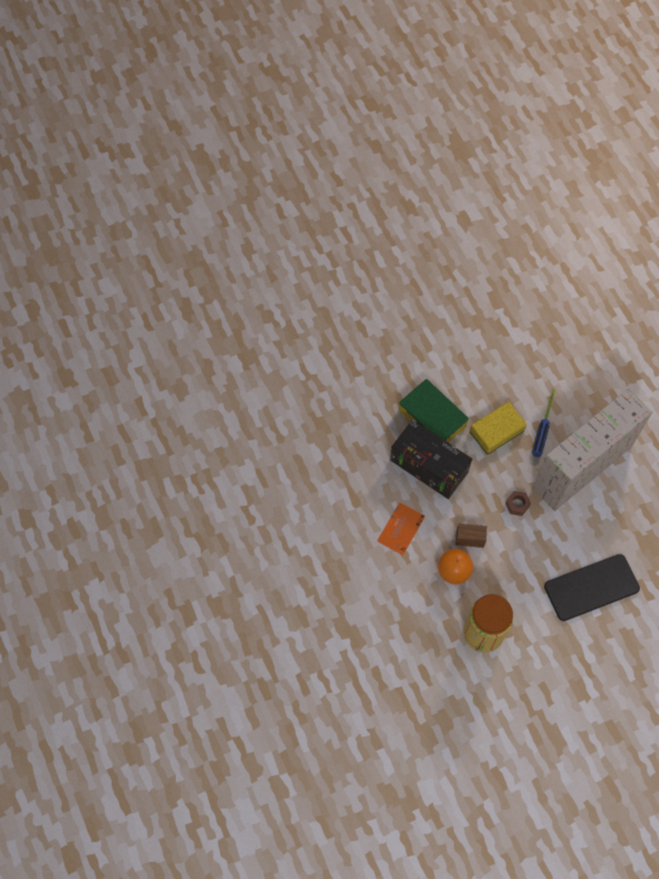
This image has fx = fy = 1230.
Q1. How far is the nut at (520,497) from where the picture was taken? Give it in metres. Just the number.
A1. 2.22

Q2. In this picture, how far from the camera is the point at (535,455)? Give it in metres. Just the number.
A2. 2.26

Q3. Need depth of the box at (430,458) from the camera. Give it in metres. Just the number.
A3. 2.19

